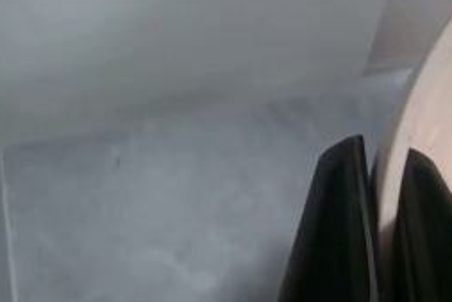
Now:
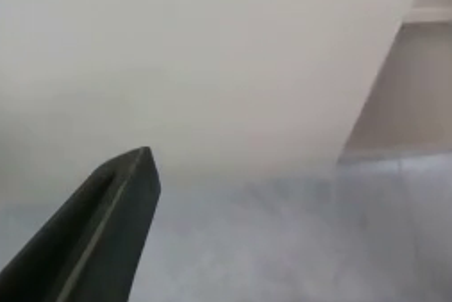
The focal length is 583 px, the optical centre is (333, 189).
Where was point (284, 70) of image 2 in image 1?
out of view
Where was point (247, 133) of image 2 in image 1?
[246, 51]
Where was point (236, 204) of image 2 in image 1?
[257, 127]
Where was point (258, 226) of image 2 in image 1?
[282, 150]
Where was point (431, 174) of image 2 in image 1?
out of view
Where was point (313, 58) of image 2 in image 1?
out of view
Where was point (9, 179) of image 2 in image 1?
out of view
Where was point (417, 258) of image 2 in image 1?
out of view
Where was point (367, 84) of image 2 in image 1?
out of view
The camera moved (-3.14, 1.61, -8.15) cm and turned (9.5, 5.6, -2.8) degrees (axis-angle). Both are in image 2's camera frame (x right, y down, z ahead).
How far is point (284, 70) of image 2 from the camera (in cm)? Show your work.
Match in image 1: out of view, so can't triangulate
Depth by eye ≈ 45.2 cm
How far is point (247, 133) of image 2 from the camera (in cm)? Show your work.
Match in image 1: (246, 51)
Lens distortion: small
Without the rotation = (246, 51) rotated by (-9.5, -5.6, 2.8) degrees = (194, 143)
Disparity in x = 194 − 247 = -53 px
Pixels from centre = 194 − 333 = -139 px
Depth = (focal length × move right − pixels from centre × move ahead) ÷ disparity = (583 × (-3.14) − (-139) × (-8.15)) ÷ (-53) = (-1830.62 − 1132.85) ÷ (-53) = -2963.47 ÷ (-53) = 55.9 cm
